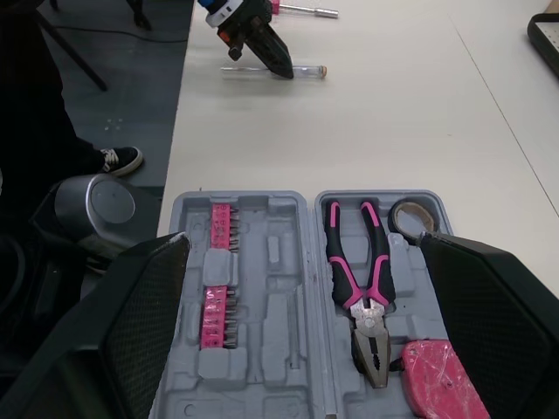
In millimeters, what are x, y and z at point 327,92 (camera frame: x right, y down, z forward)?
(53, -135, 383)

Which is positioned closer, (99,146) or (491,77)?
(491,77)

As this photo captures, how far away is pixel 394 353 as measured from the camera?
23.4 cm

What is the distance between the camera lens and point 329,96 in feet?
1.247

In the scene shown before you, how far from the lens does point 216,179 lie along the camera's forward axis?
0.316 meters

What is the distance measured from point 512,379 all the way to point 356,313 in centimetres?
18.0

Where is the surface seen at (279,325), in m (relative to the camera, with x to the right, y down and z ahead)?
(0.000, 0.078, 0.238)

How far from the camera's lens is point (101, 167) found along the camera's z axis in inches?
44.97

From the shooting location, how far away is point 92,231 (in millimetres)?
356

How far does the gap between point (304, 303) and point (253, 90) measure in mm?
248

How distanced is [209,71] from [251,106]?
0.078 metres

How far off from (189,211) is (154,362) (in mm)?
228

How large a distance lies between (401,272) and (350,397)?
9.5 cm

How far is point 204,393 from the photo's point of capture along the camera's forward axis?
22.0 cm

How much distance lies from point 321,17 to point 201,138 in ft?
0.860

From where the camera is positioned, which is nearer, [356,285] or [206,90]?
[356,285]

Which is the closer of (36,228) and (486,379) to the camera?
(486,379)

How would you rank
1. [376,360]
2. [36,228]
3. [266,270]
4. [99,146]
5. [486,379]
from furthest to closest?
[99,146], [36,228], [266,270], [376,360], [486,379]

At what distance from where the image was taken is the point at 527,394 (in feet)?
0.198

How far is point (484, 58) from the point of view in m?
0.438

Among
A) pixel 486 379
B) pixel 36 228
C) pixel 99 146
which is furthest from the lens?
pixel 99 146

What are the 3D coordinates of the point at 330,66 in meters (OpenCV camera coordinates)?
(0.061, -0.174, 0.407)

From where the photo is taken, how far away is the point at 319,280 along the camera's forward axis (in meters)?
0.251
